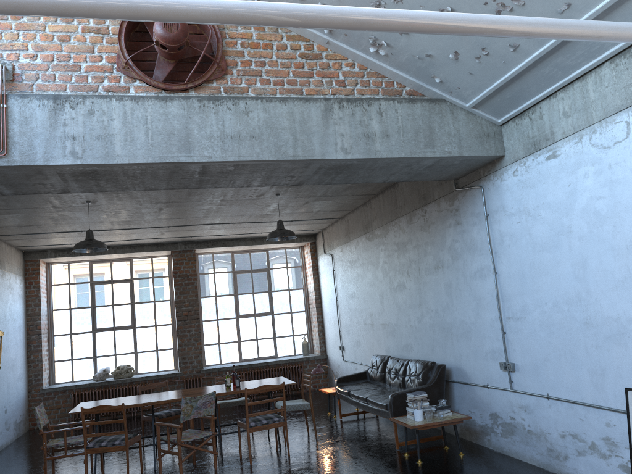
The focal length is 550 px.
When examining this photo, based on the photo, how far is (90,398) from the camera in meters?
12.0

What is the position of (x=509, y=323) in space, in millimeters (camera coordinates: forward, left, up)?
(6284, -2221, -989)

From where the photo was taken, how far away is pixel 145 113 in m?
5.21

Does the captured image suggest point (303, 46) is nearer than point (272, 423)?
Yes

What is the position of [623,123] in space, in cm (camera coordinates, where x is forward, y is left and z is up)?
(458, -257, 95)

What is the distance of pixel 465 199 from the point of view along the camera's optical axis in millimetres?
7034

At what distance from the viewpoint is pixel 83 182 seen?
5.58 metres

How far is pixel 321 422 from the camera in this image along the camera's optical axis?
9.49 metres

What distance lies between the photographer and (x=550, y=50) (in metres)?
4.85

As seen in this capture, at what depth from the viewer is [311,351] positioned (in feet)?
47.3

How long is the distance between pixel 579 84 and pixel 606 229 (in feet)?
4.48

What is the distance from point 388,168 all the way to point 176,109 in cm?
243

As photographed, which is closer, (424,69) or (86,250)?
(424,69)

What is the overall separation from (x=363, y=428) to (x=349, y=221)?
14.3 ft

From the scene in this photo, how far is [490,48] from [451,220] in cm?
279

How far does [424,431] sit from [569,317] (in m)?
3.53

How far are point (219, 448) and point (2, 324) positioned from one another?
5218 millimetres

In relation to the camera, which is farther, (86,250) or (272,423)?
(86,250)

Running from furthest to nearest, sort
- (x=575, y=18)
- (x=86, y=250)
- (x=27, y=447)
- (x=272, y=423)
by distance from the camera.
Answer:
(x=27, y=447)
(x=86, y=250)
(x=272, y=423)
(x=575, y=18)

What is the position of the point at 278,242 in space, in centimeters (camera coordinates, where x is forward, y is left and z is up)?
(1383, 96, -13)

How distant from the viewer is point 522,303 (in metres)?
6.03

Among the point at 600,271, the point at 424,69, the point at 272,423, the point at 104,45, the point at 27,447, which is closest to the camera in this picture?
the point at 600,271

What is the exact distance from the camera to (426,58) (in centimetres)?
556
